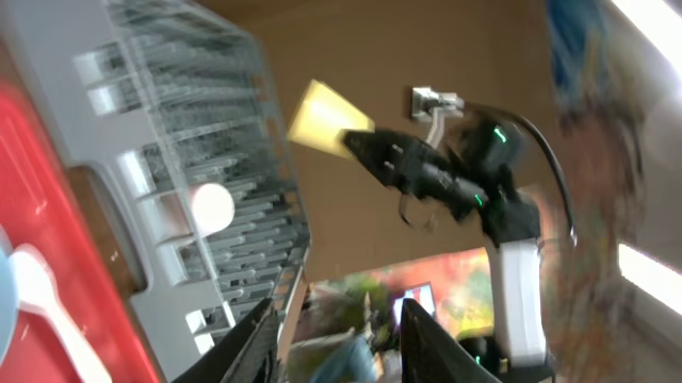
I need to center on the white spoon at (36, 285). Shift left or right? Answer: left
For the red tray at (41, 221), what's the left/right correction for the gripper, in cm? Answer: left 26.1 centimetres
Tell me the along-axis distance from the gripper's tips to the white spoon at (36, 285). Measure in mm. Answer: 141 millimetres
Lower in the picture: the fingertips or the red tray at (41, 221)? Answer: the fingertips
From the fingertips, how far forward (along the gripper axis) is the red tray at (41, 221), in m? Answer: 0.184 metres
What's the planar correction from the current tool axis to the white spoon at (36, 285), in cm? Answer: left 24.3 centimetres; down 11.5 centimetres
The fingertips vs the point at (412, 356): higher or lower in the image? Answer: higher
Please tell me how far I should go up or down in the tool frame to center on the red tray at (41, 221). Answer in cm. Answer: down 8.1 centimetres
